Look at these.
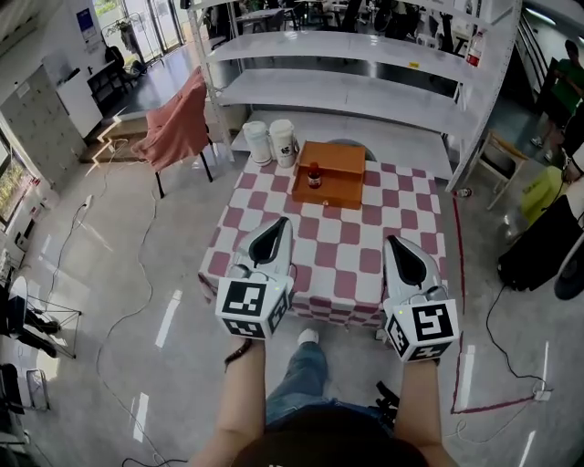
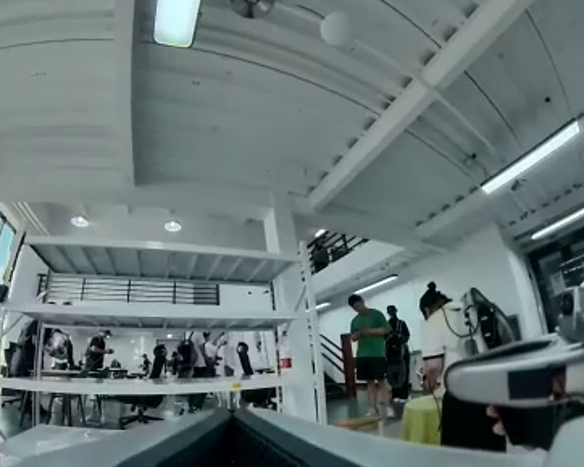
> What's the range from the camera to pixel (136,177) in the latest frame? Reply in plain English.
About 192 centimetres from the camera.
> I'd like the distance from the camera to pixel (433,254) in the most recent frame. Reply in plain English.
Maybe 447 centimetres.
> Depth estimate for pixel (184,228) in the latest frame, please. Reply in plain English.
Its depth is about 631 centimetres.
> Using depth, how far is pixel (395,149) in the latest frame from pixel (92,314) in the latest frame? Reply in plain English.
It comes to 269 centimetres.
